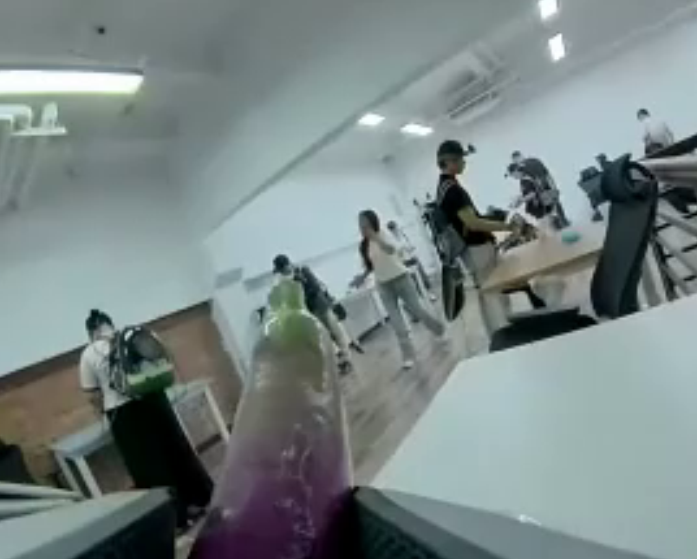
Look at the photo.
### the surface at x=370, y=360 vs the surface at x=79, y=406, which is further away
surface at x=370, y=360

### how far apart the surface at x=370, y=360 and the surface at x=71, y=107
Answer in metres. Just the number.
4.06

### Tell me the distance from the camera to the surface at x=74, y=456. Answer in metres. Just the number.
2.01

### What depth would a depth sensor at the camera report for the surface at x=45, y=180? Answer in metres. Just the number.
2.87

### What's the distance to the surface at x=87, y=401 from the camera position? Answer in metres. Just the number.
2.77

